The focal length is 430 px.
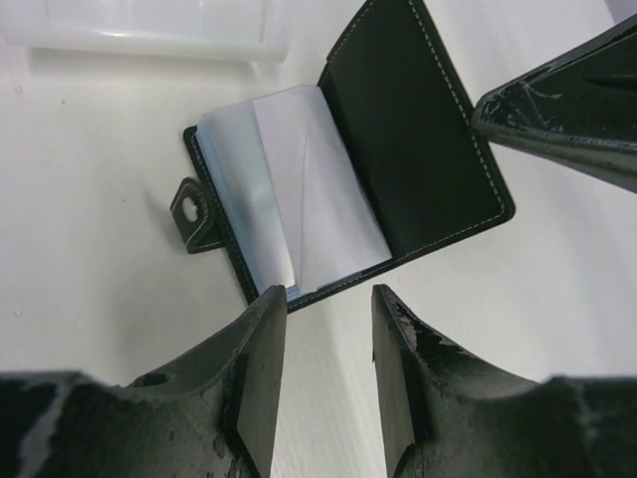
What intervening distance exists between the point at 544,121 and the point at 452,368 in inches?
3.84

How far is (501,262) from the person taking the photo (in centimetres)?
29.6

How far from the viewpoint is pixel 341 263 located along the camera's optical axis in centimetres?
19.6

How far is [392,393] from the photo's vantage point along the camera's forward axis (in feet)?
0.323

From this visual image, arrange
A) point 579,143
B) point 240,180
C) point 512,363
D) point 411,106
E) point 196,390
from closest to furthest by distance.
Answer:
point 196,390
point 579,143
point 411,106
point 240,180
point 512,363

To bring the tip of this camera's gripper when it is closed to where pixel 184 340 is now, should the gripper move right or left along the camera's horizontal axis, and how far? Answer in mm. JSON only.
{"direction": "left", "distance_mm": 62}

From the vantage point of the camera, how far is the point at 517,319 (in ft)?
0.942

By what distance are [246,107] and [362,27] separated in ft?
0.208

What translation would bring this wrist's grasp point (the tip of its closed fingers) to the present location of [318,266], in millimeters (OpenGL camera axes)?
(-4, 7, -46)

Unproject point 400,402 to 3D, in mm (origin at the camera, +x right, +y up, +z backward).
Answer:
(17, -33, -85)

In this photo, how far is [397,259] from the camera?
0.199m

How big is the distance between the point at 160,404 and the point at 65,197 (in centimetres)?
17.1

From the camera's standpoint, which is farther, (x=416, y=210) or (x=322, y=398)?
(x=322, y=398)

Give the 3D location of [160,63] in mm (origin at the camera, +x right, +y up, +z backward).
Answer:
(-80, 90, -222)

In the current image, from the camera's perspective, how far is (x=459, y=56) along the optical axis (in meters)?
0.343

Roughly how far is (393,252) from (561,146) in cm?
8.6

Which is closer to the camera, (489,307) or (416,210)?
(416,210)

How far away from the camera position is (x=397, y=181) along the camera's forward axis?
0.184 meters

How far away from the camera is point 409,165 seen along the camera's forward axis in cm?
17.6

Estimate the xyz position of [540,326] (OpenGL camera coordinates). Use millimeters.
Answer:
(157, -62, -297)

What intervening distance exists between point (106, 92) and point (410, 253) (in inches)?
6.30

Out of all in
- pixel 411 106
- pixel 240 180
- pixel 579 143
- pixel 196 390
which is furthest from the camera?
pixel 240 180

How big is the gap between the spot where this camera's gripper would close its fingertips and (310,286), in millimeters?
45

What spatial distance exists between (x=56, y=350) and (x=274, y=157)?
118mm

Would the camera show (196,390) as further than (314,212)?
No

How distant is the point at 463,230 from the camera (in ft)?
0.530

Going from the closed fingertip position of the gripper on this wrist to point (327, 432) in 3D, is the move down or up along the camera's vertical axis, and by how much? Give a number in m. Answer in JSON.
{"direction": "down", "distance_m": 0.074}
